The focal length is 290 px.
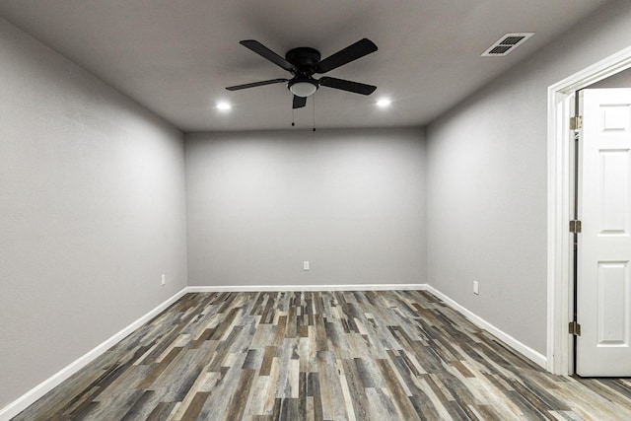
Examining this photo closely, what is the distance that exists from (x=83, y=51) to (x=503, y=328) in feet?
14.1

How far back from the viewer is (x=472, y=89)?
122 inches

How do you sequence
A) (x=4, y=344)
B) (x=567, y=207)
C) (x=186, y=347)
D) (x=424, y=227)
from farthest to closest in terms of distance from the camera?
(x=424, y=227), (x=186, y=347), (x=567, y=207), (x=4, y=344)

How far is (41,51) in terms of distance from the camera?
2.13 metres

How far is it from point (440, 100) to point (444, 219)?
1.56 meters

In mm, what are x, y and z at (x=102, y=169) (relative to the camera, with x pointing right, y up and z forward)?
(-2005, 389, 2746)

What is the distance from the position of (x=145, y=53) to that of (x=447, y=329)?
148 inches

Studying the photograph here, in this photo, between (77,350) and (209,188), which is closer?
(77,350)

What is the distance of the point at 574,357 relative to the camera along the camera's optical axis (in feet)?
7.17

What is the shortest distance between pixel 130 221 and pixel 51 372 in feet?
4.87

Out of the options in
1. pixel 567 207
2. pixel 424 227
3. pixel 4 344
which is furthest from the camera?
pixel 424 227

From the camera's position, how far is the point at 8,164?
1.88m

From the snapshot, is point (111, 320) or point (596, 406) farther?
point (111, 320)

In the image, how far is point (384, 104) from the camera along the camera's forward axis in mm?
3547

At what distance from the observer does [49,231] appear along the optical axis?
2152mm

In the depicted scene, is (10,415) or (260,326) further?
(260,326)

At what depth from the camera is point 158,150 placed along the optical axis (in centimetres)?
382

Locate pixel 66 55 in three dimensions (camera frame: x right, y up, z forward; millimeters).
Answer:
(-1971, 1225, 2314)

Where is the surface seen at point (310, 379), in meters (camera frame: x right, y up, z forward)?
(-0.04, -1.24, 2.15)

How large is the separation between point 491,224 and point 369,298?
1.95m

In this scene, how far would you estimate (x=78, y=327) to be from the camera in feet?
7.82

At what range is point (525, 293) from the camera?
8.22ft

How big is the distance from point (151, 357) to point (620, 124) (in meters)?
4.08
